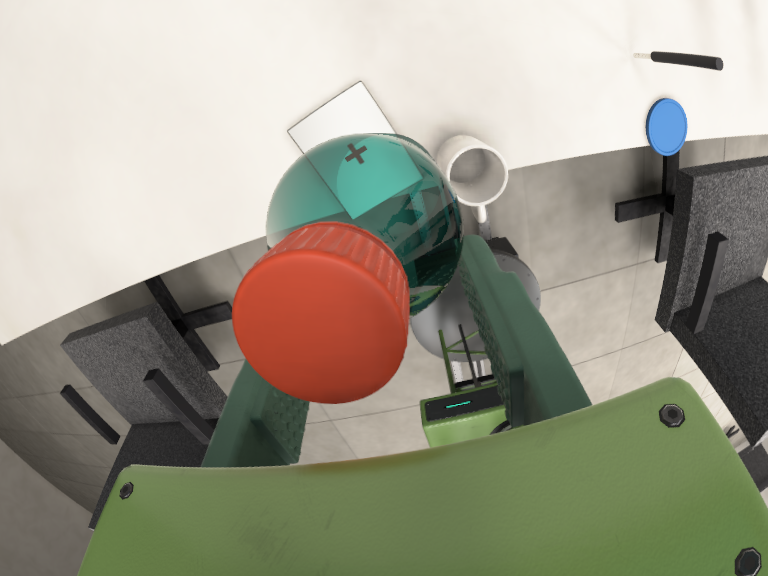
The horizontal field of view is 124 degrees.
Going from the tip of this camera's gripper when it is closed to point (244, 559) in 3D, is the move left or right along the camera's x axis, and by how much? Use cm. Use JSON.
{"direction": "left", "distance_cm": 2.0}

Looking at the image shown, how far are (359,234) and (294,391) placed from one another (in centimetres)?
3.2

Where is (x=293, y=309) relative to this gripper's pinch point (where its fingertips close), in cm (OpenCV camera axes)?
(-1.6, 1.0, -8.9)

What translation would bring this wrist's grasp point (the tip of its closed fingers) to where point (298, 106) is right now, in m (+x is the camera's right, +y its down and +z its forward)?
(-0.113, -0.232, 0.269)

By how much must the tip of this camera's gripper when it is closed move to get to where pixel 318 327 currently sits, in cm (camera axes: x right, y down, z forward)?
(-1.2, 1.3, -8.8)

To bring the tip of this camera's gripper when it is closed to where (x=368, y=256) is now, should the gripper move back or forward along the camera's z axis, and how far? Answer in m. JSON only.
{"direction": "back", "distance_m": 0.088}

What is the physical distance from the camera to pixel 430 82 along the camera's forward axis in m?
0.402

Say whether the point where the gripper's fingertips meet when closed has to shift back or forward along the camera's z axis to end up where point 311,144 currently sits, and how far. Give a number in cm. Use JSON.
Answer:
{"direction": "forward", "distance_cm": 29.2}

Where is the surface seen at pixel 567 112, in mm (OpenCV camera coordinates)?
(261, -250, 416)

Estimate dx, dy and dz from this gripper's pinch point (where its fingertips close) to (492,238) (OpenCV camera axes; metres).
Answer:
(0.420, -0.185, 1.178)

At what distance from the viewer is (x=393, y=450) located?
2.205m

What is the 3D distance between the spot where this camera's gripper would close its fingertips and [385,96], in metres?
0.358

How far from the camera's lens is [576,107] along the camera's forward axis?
1.346ft

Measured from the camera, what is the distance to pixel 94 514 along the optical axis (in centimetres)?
86.7

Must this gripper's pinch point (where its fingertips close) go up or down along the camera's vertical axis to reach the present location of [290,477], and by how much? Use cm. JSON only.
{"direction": "down", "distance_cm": 3.6}

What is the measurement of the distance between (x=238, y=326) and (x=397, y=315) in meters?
0.029

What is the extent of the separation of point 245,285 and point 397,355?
0.028m

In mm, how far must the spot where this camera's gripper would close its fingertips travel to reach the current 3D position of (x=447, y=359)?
1054

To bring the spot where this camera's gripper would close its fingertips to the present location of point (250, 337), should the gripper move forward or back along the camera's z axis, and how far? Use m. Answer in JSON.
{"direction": "back", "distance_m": 0.086}

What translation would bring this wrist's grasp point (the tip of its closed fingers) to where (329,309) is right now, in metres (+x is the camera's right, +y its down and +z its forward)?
(-0.010, 0.010, -0.089)
